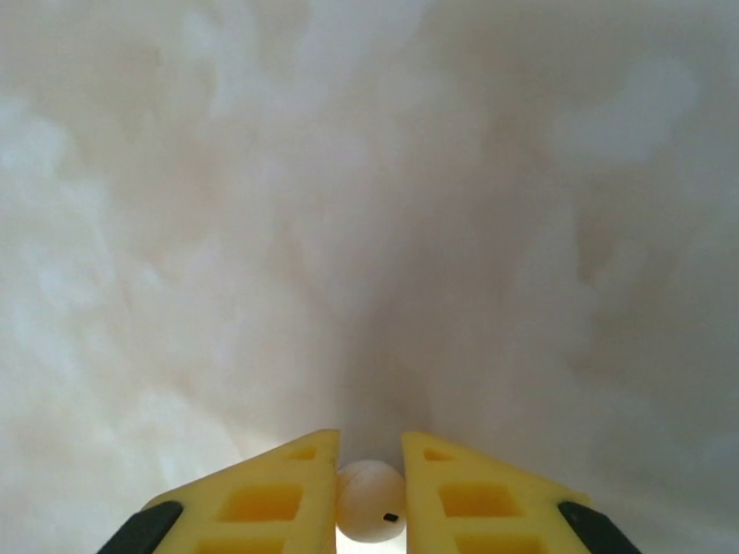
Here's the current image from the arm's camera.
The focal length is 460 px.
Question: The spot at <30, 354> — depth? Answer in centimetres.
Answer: I'd say 11.7 cm.

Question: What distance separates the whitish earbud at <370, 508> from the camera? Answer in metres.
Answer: About 0.087 m from the camera.

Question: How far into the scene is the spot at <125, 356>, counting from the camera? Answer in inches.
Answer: Estimated at 4.3 in.

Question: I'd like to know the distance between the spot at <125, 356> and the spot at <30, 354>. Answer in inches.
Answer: 1.2 in or so.

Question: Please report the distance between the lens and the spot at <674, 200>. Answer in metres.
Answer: That's 0.081 m.

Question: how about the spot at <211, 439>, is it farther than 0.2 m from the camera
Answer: no

